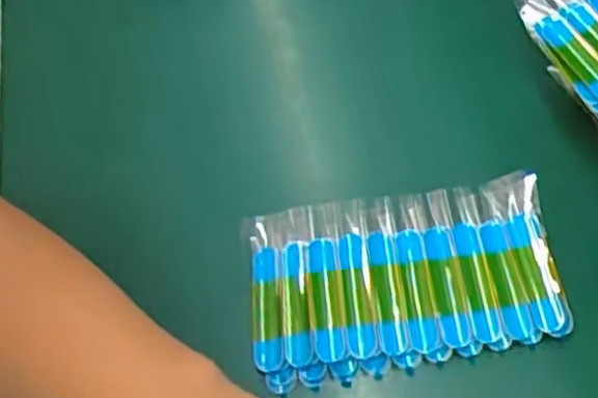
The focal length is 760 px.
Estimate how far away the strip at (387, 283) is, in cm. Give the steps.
Edge pixels: (251, 311), (552, 253)
Real size ~ 15.8 cm
Size in pixels = sqrt((552 - 251)**2 + (311 - 253)**2) = 307 px
Depth = focal length * real size / size in pixels = 760 * 15.8 / 307 = 39.1 cm
